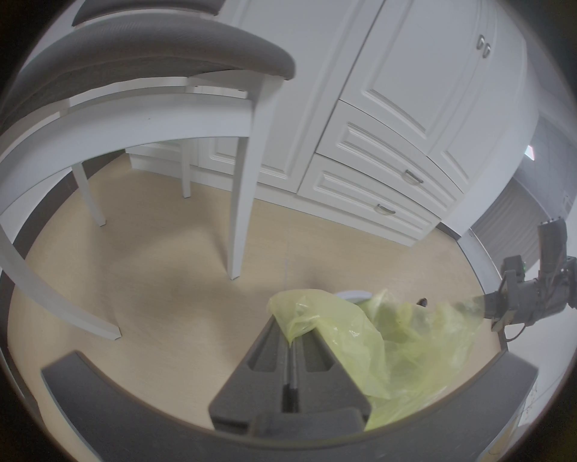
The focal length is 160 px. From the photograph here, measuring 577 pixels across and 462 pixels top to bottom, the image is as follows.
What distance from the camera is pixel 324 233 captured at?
63.5cm

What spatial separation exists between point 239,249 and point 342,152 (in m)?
0.442

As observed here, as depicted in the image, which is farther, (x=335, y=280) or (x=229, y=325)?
(x=335, y=280)

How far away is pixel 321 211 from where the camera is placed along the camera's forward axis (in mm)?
671

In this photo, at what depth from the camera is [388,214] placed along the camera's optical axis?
645 mm

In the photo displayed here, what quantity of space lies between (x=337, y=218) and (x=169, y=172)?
2.558 ft

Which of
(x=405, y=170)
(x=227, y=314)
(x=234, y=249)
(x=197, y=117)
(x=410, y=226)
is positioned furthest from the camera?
(x=410, y=226)

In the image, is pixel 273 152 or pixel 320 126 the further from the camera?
pixel 273 152

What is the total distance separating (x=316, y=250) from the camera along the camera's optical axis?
0.559 metres

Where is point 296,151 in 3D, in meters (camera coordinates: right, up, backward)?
(0.025, 0.265, -0.483)

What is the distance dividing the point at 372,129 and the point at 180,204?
699 mm

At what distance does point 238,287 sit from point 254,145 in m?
0.337

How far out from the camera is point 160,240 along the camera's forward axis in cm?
37.8

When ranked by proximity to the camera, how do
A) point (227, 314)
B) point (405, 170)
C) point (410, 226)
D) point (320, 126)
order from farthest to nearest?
1. point (410, 226)
2. point (405, 170)
3. point (320, 126)
4. point (227, 314)

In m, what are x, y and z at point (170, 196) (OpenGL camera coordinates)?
(-0.445, 0.133, -0.497)

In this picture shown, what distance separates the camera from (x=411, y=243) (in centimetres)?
78.9

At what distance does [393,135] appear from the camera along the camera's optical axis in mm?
402

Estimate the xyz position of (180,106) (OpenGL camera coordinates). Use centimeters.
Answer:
(-8.3, 9.7, -8.4)

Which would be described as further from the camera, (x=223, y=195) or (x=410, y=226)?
(x=410, y=226)

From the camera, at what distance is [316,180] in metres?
0.558

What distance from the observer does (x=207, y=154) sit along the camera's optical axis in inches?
19.28

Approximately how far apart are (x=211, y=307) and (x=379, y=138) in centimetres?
68.7

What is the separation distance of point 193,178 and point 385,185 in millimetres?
783
